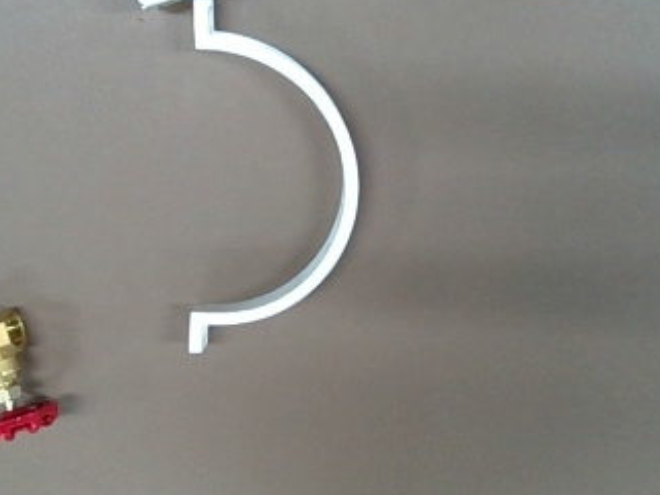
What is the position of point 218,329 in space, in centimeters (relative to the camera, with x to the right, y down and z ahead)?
(-6.8, 5.0, 48.2)

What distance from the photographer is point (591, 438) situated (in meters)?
0.510

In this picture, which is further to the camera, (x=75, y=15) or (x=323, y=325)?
(x=323, y=325)

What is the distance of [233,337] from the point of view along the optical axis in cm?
48.3

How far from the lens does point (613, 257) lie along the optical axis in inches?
18.76

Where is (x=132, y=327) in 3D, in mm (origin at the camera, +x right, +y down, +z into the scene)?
(-121, 49, 480)

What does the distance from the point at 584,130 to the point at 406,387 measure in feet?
0.604

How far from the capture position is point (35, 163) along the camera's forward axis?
0.450m

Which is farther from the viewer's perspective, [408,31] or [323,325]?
[323,325]

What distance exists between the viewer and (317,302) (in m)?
0.479

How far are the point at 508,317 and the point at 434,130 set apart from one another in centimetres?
12.3

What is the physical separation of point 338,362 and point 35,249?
19.4 centimetres

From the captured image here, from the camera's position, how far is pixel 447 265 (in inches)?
18.68

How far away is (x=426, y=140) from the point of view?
453 millimetres

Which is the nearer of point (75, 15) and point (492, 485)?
point (75, 15)

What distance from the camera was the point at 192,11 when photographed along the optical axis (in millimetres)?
430

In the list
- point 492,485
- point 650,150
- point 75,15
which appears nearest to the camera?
point 75,15

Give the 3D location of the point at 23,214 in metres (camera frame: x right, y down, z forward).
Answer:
(-0.180, -0.019, 0.458)

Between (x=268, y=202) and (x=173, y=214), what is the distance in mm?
56

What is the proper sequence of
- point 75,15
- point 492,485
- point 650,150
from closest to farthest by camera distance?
point 75,15 → point 650,150 → point 492,485

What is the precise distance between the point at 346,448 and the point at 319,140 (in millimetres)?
197

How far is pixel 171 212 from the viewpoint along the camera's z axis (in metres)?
0.461

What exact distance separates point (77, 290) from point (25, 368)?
0.063m
